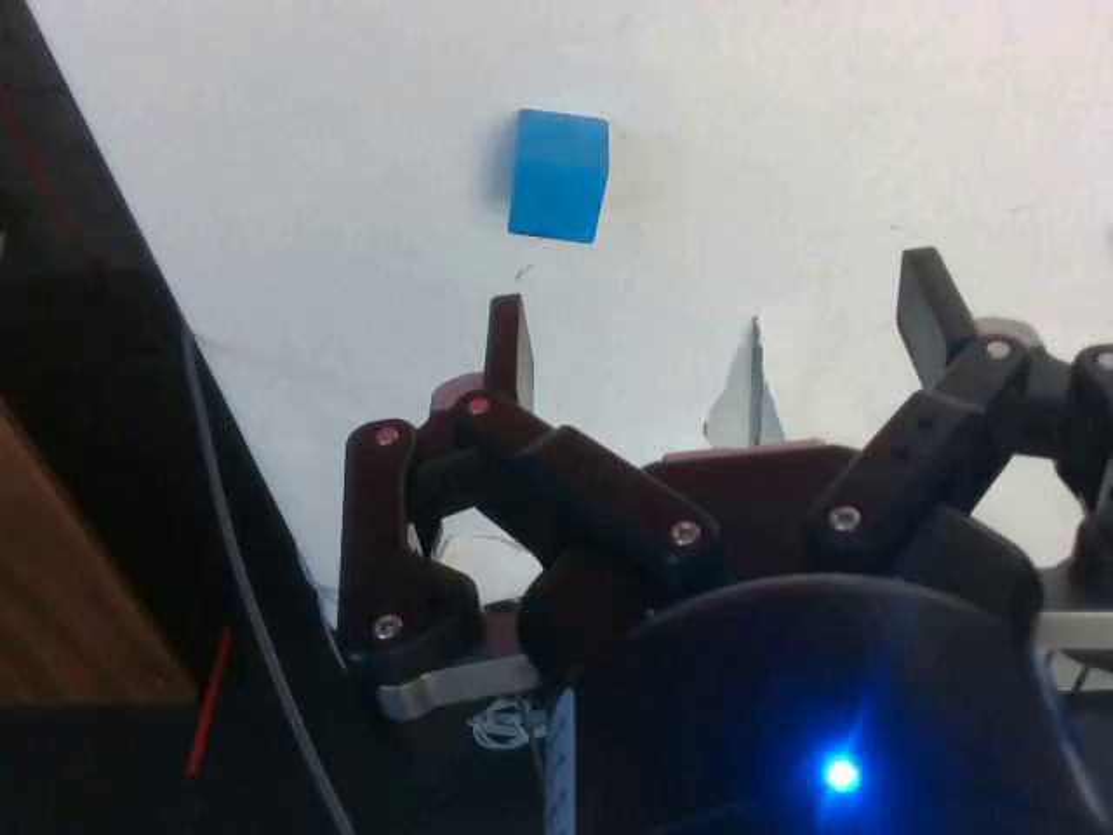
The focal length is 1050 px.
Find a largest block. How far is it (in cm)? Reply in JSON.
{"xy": [557, 174], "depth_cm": 55.5}
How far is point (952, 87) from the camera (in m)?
0.567
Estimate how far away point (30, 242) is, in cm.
156.3
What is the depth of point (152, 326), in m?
1.673
